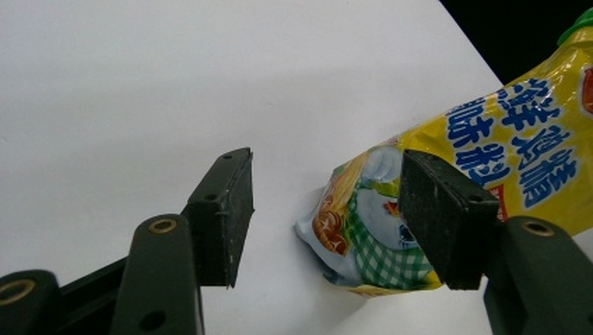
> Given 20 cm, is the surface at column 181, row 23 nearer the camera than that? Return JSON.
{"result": false}
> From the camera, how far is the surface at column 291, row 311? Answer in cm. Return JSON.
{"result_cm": 18.9}
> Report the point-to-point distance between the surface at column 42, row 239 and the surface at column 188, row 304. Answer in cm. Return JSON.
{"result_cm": 14.3}
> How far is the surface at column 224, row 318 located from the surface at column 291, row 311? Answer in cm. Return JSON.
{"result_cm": 4.3}
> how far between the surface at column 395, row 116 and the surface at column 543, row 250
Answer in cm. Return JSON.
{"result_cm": 29.8}
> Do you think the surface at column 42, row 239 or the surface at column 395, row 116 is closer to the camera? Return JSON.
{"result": "surface at column 42, row 239"}
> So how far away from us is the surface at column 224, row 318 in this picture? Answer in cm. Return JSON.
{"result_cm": 16.8}
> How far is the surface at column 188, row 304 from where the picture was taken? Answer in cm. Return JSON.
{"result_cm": 4.9}
